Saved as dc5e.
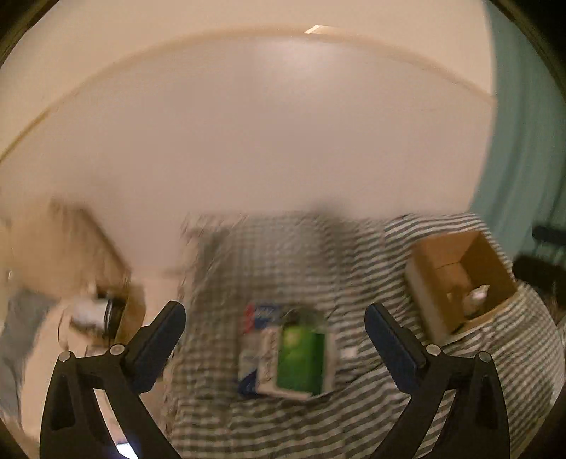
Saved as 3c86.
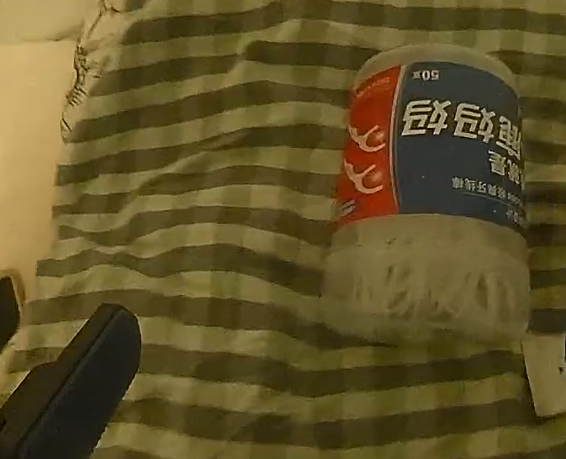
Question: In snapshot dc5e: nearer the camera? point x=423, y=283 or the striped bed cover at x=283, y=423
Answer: striped bed cover at x=283, y=423

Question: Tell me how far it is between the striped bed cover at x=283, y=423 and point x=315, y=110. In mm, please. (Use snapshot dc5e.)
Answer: 511

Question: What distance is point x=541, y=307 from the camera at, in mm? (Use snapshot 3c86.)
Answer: 161

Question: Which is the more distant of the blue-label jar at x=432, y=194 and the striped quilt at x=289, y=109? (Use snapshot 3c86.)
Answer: striped quilt

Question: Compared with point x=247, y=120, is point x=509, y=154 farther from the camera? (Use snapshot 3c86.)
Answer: No.

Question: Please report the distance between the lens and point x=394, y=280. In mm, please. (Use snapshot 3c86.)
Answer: 129

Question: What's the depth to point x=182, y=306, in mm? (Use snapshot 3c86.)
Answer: 159

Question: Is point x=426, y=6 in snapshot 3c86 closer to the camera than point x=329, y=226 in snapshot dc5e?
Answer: Yes.

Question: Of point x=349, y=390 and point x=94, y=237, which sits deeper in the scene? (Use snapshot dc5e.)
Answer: point x=94, y=237

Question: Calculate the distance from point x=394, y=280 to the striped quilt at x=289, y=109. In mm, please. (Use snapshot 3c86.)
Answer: 82

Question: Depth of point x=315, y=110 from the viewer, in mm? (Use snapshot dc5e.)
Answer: 367

